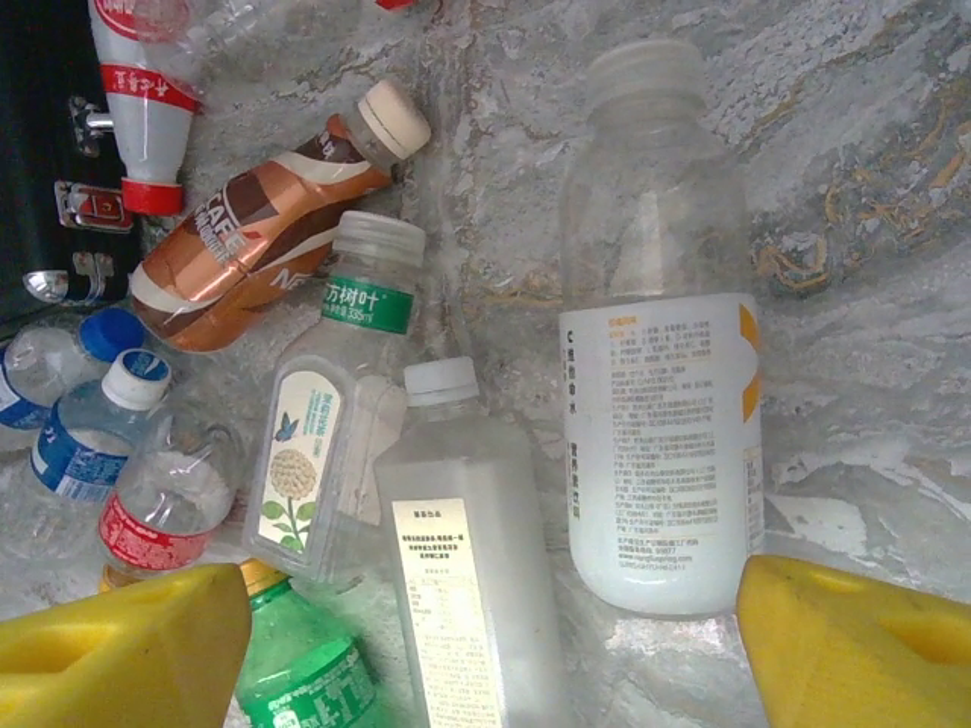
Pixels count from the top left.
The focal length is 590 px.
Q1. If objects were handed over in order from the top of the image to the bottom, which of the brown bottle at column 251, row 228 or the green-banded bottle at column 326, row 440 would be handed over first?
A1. The brown bottle

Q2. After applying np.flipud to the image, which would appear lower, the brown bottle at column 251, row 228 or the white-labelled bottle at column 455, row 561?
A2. The brown bottle

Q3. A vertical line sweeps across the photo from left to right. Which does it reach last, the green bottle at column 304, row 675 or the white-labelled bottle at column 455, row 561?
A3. The white-labelled bottle

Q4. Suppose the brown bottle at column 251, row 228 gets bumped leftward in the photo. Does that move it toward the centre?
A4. No

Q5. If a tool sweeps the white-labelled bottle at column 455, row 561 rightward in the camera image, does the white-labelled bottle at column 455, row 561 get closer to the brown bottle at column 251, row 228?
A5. No

